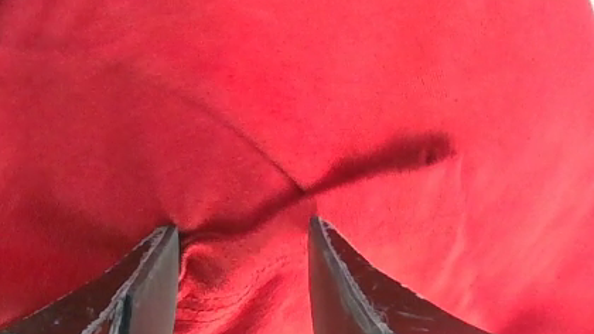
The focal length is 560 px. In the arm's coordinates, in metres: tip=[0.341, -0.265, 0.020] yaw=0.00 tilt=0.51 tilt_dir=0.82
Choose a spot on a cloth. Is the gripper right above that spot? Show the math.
Cloth: at (226, 31)
Where the gripper would land: (237, 233)
Offset right in the picture ≈ 0.002 m
Offset up in the picture ≈ 0.052 m
Picture right, in the arm's axes = (cos(yaw), sin(yaw)) = (cos(0.00), sin(0.00)) = (1.000, 0.000)
Picture up, in the arm's axes = (-sin(yaw), cos(yaw)) = (0.000, 1.000)
Move = offset right × picture right + offset up × picture up = 0.002 × (1.000, 0.000) + 0.052 × (0.000, 1.000) = (0.002, 0.052) m
Target = tip + move = (0.341, -0.265) + (0.002, 0.052) = (0.343, -0.213) m
Distance to move = √(0.002² + 0.052²) = 0.052 m
Lined up (within 0.02 m)? 0.052 ≥ 0.02, so no
